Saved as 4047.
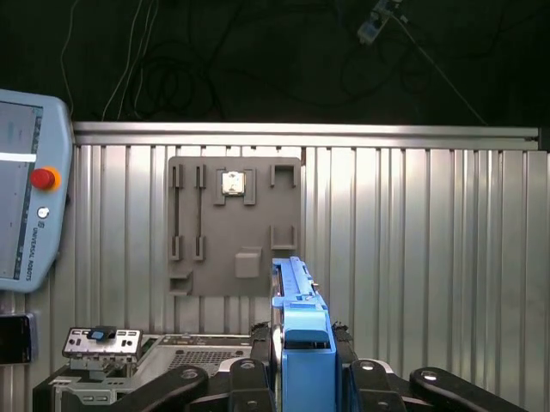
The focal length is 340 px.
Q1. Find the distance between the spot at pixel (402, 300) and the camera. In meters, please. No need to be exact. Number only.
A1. 0.5

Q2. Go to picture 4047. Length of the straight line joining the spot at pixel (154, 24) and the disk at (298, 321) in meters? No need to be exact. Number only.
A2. 1.6

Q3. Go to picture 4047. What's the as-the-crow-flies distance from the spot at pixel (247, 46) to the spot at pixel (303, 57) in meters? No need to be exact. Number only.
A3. 0.2

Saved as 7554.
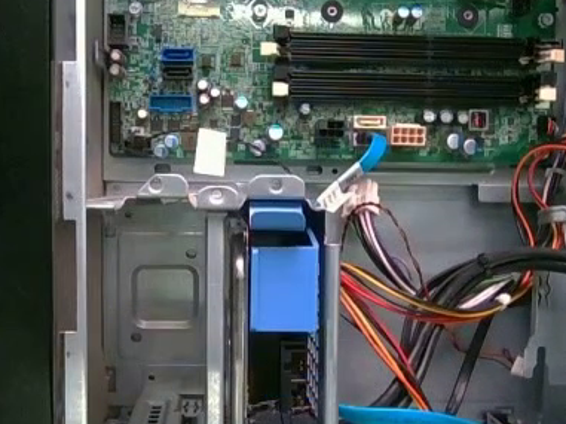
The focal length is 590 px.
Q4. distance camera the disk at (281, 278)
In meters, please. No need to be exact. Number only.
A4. 0.2

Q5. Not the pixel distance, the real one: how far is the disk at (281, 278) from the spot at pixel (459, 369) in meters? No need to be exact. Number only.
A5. 0.2

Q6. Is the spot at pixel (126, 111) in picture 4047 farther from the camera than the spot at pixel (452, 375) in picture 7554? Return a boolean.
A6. true

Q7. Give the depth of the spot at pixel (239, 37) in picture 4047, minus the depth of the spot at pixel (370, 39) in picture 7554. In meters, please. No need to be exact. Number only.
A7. 1.0

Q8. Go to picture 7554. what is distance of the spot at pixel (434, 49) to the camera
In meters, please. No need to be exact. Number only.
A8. 0.3

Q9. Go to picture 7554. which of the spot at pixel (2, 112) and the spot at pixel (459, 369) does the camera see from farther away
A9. spot at pixel (459, 369)

